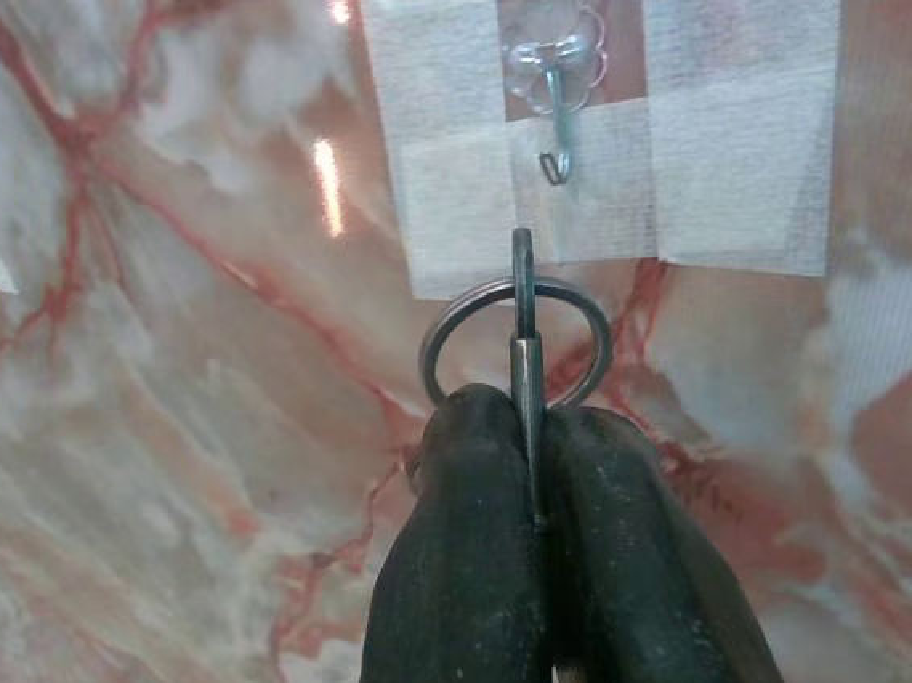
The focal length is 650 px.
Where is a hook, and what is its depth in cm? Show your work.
Pixel: (556, 169)
Opposite edges: (555, 66), (555, 185)
Apparent span = 185 - 66 = 119 px
Real span ≈ 2.5 cm
Distance from the camera = focal length * real span / apparent span = 650 * 2.5 / 119 = 13.7 cm
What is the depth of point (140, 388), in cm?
26.7
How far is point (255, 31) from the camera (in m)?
0.166
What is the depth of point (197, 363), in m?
0.242
